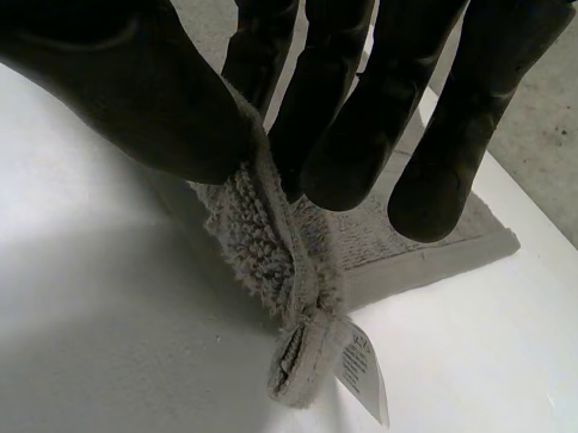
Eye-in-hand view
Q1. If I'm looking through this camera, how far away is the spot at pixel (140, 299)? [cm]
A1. Approx. 15.1 centimeters

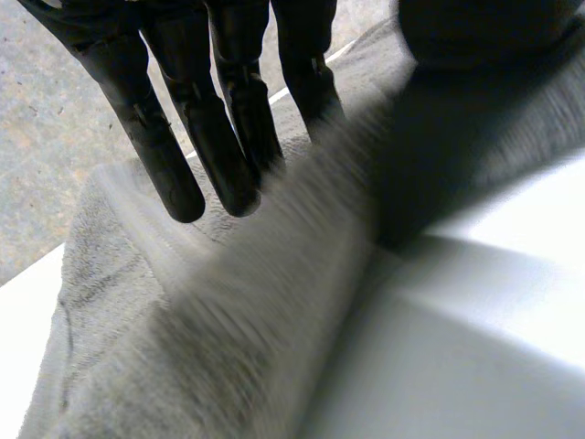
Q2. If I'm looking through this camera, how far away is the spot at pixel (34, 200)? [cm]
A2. Approx. 50.9 centimeters

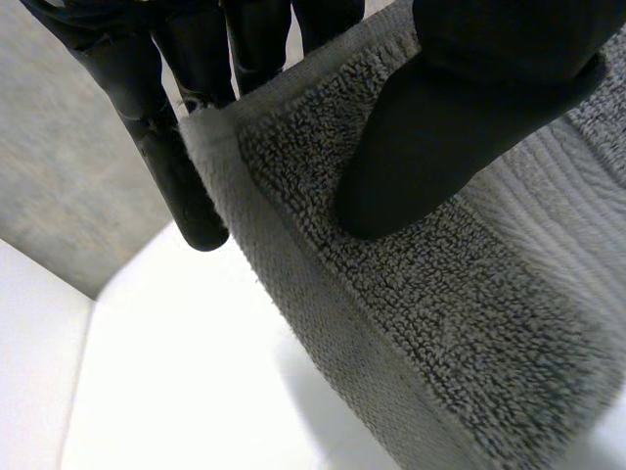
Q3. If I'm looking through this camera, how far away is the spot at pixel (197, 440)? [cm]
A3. Approx. 23.6 centimeters

